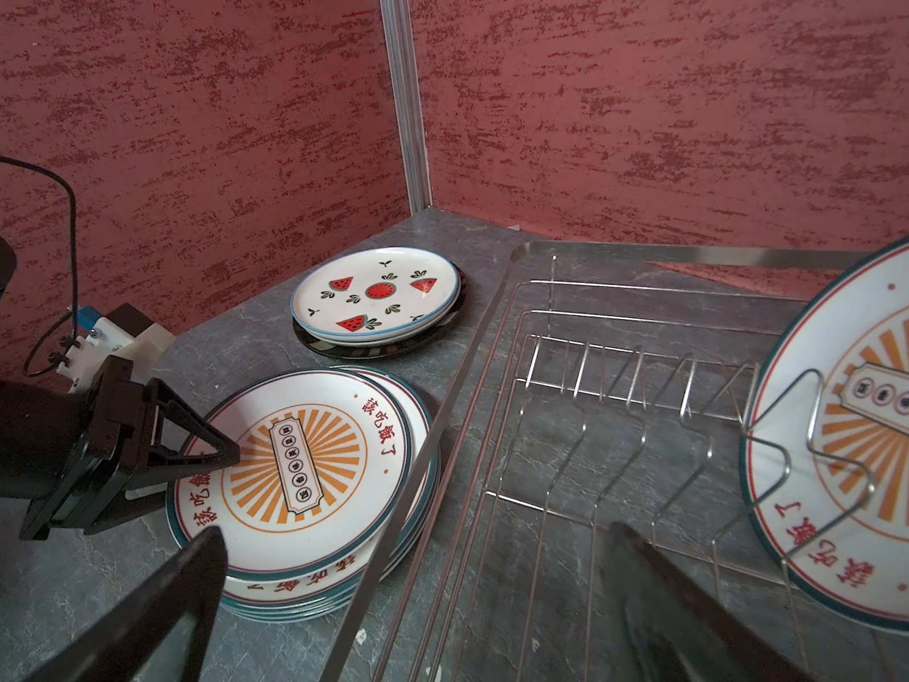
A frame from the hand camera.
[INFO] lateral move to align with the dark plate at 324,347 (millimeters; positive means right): -89
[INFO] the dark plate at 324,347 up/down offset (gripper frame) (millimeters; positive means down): 119
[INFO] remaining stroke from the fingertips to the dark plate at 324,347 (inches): 12.3
